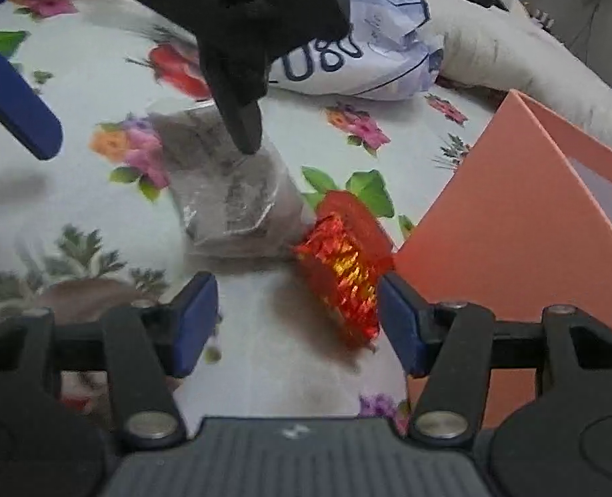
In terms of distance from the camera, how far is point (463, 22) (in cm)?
51.6

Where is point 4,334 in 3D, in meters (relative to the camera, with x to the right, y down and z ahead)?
(-0.054, 0.018, 0.078)

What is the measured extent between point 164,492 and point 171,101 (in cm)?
27.1

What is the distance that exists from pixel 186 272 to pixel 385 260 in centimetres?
10.8

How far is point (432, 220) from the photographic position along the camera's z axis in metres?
0.255

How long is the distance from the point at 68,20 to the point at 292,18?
0.842ft

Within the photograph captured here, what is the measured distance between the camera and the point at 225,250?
0.706 feet

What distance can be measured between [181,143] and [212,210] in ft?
0.136

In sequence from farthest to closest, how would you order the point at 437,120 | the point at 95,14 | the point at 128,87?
the point at 437,120 → the point at 95,14 → the point at 128,87

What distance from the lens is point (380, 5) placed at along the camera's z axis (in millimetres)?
342

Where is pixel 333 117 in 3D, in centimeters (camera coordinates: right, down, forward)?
(2.1, -9.9, 36.5)

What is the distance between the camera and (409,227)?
318mm

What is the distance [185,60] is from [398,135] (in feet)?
0.604

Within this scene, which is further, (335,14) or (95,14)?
(95,14)

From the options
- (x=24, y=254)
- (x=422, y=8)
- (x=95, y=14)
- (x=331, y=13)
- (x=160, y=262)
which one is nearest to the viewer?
(x=331, y=13)

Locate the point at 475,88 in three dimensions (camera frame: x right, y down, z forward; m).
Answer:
(0.224, -0.204, 0.599)

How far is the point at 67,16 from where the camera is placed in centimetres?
29.7

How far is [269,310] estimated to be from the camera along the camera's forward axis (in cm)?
22.0

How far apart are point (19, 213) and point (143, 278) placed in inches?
2.42

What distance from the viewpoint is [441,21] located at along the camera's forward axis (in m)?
0.499

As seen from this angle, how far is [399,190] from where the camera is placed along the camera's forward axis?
342mm

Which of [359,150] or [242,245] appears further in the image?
[359,150]

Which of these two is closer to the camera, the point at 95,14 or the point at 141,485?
the point at 141,485
